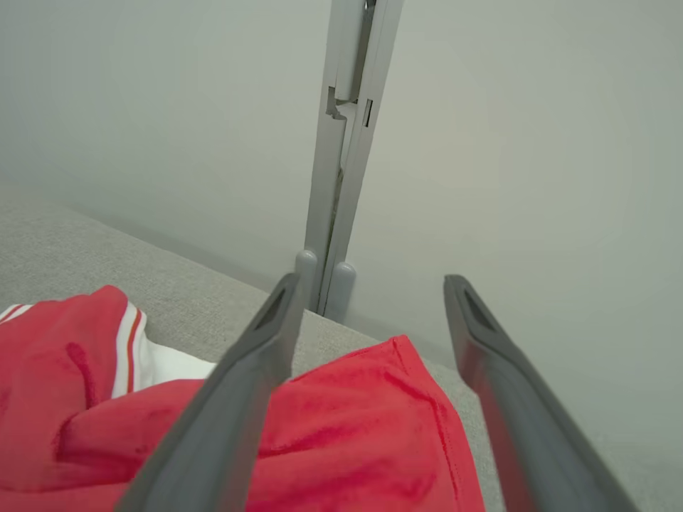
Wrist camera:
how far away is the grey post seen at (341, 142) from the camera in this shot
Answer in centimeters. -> Its depth is about 49.7 cm.
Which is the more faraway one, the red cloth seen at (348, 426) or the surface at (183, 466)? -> the red cloth seen at (348, 426)
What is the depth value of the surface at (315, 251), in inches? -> It's 23.8 in away.
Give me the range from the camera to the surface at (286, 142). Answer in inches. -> Roughly 20.5 in from the viewpoint.
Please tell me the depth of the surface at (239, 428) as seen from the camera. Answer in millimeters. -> The camera is 64 mm from the surface at (239, 428).
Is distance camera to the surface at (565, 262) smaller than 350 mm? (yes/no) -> no
